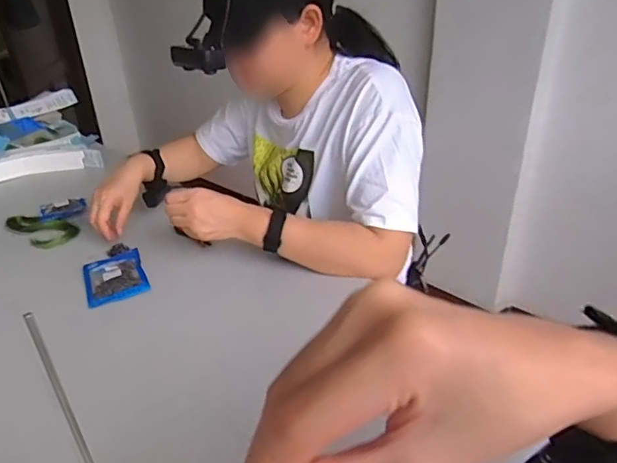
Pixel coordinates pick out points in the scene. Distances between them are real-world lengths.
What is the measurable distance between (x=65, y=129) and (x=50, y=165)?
0.391 meters

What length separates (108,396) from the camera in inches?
24.06

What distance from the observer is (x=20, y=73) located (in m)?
2.296

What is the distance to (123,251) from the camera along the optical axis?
2.844ft

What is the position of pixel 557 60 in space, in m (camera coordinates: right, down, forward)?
(0.627, -0.437, 1.456)

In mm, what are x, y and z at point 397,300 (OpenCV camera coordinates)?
(26, 21, 162)

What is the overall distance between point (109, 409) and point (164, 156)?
0.630m

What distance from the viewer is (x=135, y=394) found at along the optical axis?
633 millimetres

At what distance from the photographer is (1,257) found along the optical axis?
34.31 inches

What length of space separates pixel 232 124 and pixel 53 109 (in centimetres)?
82.8

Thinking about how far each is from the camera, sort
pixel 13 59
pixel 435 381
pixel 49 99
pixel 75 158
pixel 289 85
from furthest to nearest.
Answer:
1. pixel 13 59
2. pixel 49 99
3. pixel 75 158
4. pixel 289 85
5. pixel 435 381

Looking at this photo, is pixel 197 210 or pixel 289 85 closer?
pixel 197 210

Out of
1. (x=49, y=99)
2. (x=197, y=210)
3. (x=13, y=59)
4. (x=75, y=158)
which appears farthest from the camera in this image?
(x=13, y=59)

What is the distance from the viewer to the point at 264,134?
0.983m

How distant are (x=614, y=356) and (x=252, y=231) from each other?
22.09 inches

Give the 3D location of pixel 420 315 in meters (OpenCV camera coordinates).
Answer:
(0.032, 0.025, 0.157)

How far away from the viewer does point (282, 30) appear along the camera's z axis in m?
0.767

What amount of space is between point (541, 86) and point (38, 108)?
148.0 centimetres

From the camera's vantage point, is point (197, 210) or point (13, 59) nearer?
point (197, 210)

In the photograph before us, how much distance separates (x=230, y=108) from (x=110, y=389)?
0.621m

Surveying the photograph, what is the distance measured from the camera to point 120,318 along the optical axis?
2.355 feet

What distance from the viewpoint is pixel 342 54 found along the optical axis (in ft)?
2.862

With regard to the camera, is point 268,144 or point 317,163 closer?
point 317,163
